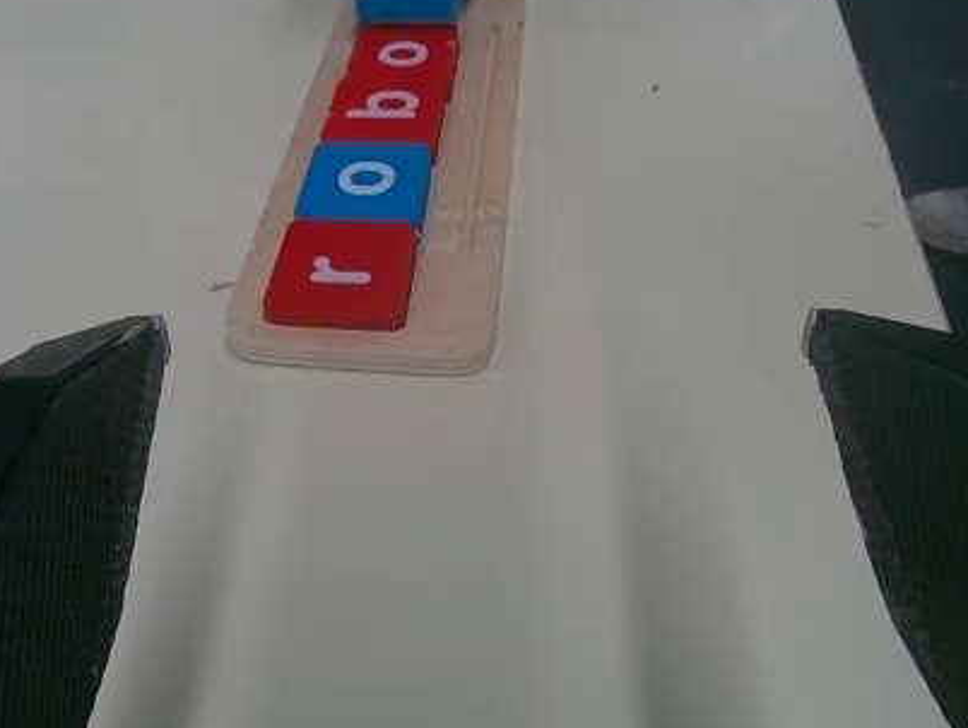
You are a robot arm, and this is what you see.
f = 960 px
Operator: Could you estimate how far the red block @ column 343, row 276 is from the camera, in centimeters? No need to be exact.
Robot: About 21 cm.
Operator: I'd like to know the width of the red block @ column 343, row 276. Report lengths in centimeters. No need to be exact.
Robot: I'd put it at 3 cm.
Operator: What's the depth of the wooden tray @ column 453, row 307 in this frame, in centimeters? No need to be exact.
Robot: 21 cm or so.
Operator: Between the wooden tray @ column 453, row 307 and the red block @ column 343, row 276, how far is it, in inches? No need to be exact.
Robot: Somewhere around 1 in.
